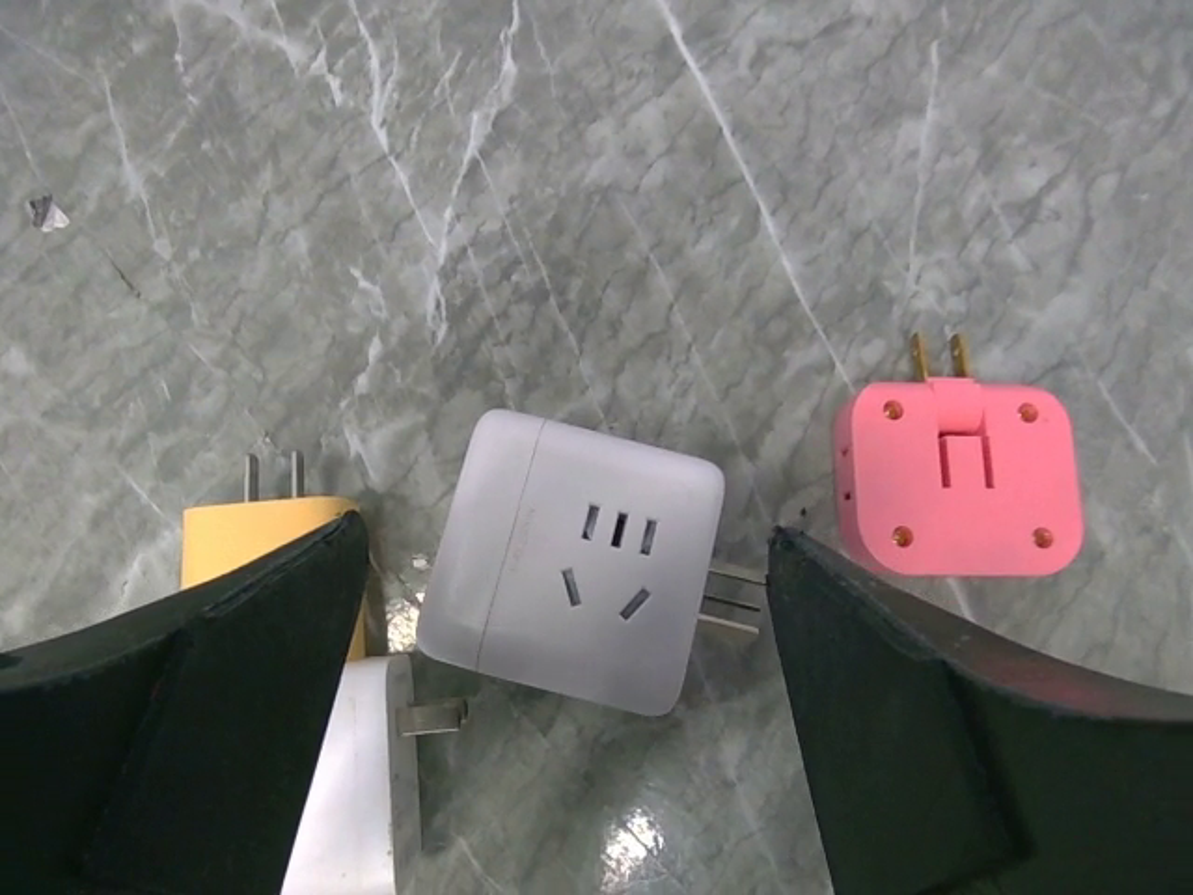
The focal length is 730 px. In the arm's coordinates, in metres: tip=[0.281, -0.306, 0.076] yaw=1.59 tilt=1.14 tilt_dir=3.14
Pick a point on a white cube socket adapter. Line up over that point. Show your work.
White cube socket adapter: at (565, 588)
Where the gripper would land: (564, 543)
Gap right in the image ≈ 0.000 m
Gap up in the image ≈ -0.009 m
Image right, in the arm's axes = (cos(yaw), sin(yaw)) = (cos(1.59), sin(1.59)) = (-0.019, 1.000)
Image up, in the arm's axes = (-sin(yaw), cos(yaw)) = (-1.000, -0.019)
Move = gap right × image right + gap up × image up = 0.000 × (-0.019, 1.000) + (-0.009) × (-1.000, -0.019) = (0.009, 0.000) m
Target = tip + move = (0.281, -0.306) + (0.009, 0.000) = (0.290, -0.306) m
Distance to move = √(0.009² + 0.000²) = 0.009 m
Already lined up (within 0.02 m)? 0.009 < 0.02, so yes
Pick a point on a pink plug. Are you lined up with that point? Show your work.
Pink plug: at (955, 465)
Where the gripper would land: (564, 543)
Gap right in the image ≈ 0.109 m
Gap up in the image ≈ 0.029 m
Image right, in the arm's axes = (cos(yaw), sin(yaw)) = (cos(1.59), sin(1.59)) = (-0.019, 1.000)
Image up, in the arm's axes = (-sin(yaw), cos(yaw)) = (-1.000, -0.019)
Move = gap right × image right + gap up × image up = 0.109 × (-0.019, 1.000) + 0.029 × (-1.000, -0.019) = (-0.031, 0.108) m
Target = tip + move = (0.281, -0.306) + (-0.031, 0.108) = (0.250, -0.198) m
Distance to move = √((-0.031)² + 0.108²) = 0.112 m
Lined up (within 0.02 m)? 0.112 ≥ 0.02, so no
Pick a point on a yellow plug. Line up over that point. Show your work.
Yellow plug: at (226, 536)
Where the gripper would land: (564, 543)
Gap right in the image ≈ -0.084 m
Gap up in the image ≈ 0.004 m
Image right, in the arm's axes = (cos(yaw), sin(yaw)) = (cos(1.59), sin(1.59)) = (-0.019, 1.000)
Image up, in the arm's axes = (-sin(yaw), cos(yaw)) = (-1.000, -0.019)
Move = gap right × image right + gap up × image up = -0.084 × (-0.019, 1.000) + 0.004 × (-1.000, -0.019) = (-0.002, -0.084) m
Target = tip + move = (0.281, -0.306) + (-0.002, -0.084) = (0.279, -0.390) m
Distance to move = √((-0.002)² + (-0.084)²) = 0.084 m
Already lined up (within 0.02 m)? 0.084 ≥ 0.02, so no
